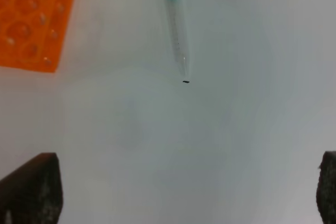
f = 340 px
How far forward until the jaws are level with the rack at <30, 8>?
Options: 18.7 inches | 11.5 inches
11.5 inches
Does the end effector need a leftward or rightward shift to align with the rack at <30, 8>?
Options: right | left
left
